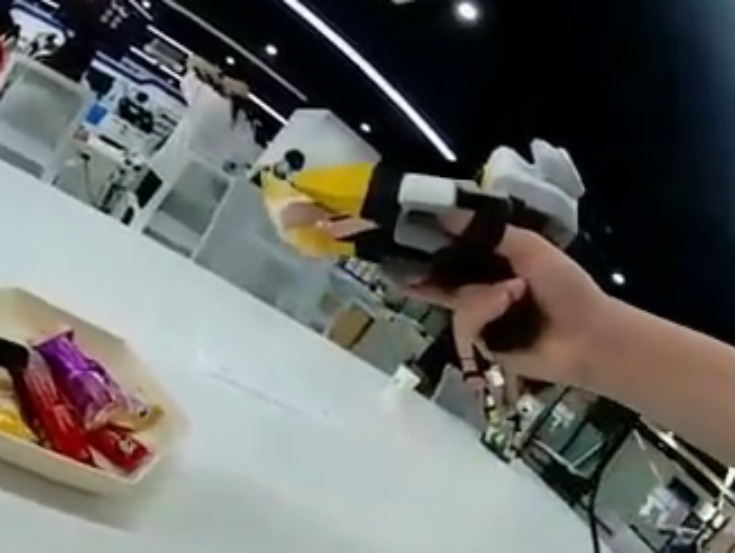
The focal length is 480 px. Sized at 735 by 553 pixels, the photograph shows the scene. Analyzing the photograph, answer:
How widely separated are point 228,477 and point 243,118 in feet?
7.391

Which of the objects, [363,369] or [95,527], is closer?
[95,527]

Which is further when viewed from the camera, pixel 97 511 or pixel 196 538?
pixel 196 538

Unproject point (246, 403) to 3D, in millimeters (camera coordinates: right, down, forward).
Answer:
(-146, 152, 545)

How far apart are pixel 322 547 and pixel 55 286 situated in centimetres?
40.8

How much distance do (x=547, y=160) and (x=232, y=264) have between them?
3.460 feet

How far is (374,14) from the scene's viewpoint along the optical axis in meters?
3.652

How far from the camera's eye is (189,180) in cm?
186.7

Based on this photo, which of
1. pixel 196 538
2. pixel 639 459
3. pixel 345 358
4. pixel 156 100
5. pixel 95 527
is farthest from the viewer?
pixel 156 100

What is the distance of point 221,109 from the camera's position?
7.364ft

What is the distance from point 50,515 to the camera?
191mm

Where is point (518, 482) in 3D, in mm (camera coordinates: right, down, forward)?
(529, 663, 1436)

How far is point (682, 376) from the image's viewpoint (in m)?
0.232

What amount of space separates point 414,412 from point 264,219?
68.5cm

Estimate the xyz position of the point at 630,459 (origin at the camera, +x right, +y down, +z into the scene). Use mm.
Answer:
(3190, 1946, 4680)

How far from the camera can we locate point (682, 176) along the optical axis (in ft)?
9.509

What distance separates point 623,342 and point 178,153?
2075 mm

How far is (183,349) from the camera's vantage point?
0.566 meters

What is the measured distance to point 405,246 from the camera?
31.7 cm

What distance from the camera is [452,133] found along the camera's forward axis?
15.761ft

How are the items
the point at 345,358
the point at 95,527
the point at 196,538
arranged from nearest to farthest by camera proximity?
the point at 95,527 → the point at 196,538 → the point at 345,358

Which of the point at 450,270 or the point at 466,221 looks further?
the point at 450,270

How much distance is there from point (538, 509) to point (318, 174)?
1.331 m
